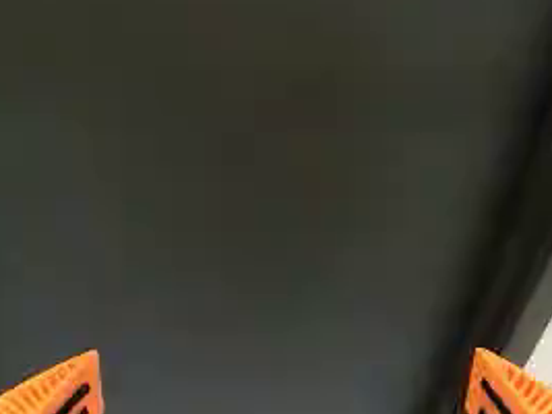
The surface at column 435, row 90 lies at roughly 51.4 cm from the camera.
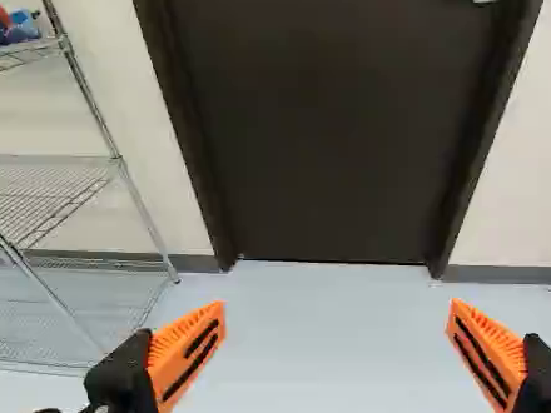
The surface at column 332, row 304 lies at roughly 117.8 cm from the camera.
